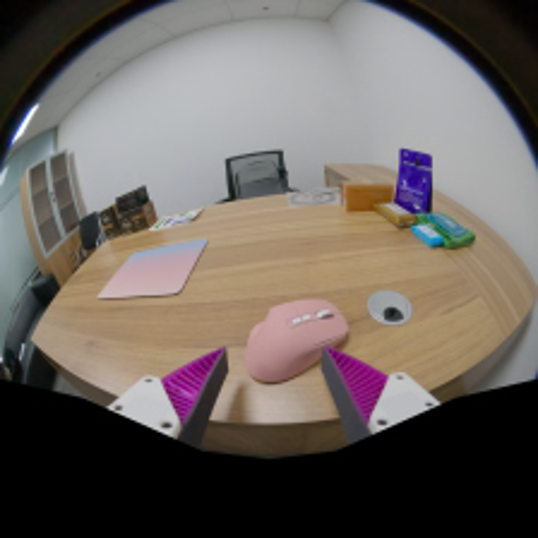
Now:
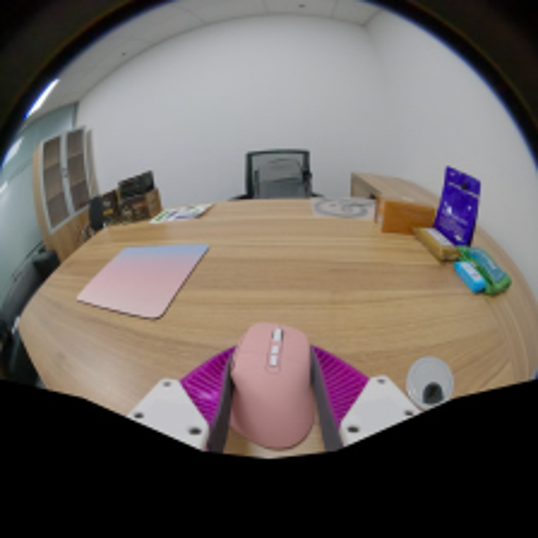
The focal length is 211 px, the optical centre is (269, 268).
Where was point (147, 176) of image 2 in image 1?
[142, 190]
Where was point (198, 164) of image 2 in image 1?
[180, 174]
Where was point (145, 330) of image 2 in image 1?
[169, 303]
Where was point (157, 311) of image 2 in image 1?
[176, 288]
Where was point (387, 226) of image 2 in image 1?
[351, 207]
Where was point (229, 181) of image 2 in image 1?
[211, 188]
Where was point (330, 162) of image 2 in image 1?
[304, 157]
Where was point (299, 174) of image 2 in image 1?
[275, 173]
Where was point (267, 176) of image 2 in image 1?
[247, 178]
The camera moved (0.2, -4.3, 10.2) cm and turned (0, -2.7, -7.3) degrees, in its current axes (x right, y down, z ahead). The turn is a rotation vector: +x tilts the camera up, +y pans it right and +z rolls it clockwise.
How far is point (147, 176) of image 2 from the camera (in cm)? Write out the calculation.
Match in image 1: (142, 190)
Lens distortion: too large to triangulate
Estimated depth ≈ 59.6 cm
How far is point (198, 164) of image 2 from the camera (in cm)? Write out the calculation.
Match in image 1: (180, 174)
Lens distortion: too large to triangulate
Estimated depth ≈ 167.8 cm
